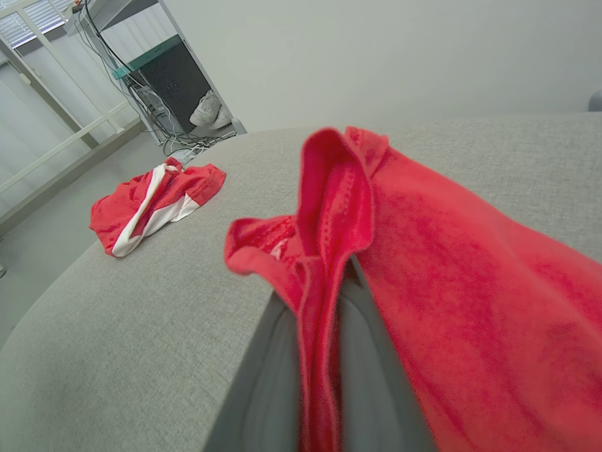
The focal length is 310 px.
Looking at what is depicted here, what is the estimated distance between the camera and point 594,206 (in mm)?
159

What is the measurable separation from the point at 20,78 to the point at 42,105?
0.232 m

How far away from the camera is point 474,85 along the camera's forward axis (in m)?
0.505

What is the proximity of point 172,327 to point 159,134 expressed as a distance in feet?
7.490

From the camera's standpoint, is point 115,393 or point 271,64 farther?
point 271,64

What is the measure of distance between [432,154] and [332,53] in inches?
19.27

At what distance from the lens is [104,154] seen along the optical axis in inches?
114.47

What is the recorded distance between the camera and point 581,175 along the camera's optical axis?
17.9 centimetres

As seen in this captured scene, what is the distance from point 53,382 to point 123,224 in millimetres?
178

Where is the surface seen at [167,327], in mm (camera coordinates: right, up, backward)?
(-106, -80, -250)

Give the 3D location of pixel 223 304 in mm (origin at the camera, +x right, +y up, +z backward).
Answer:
(-58, -59, -235)

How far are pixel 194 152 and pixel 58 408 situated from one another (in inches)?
67.28

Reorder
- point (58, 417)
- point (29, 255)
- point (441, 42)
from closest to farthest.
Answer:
point (58, 417)
point (441, 42)
point (29, 255)

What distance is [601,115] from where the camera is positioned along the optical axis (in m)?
0.227

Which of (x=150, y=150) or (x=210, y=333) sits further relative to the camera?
(x=150, y=150)

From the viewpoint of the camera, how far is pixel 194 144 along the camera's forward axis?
74.78 inches

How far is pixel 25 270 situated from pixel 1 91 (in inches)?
62.43

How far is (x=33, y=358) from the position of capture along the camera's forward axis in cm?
32.3

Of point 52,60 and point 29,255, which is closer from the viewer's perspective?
point 29,255

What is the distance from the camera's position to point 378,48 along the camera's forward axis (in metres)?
0.569

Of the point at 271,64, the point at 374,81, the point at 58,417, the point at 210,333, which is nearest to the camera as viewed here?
the point at 210,333

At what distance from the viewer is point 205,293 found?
9.99 inches

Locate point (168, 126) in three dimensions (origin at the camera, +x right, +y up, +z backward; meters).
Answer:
(-0.893, 0.676, -2.116)
